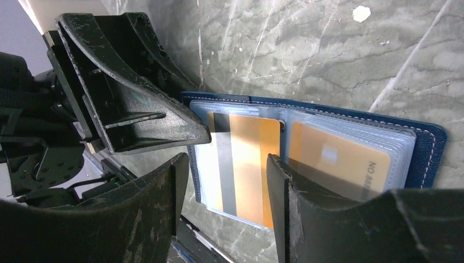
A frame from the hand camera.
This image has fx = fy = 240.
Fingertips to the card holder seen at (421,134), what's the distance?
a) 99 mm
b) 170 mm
a) 99 mm
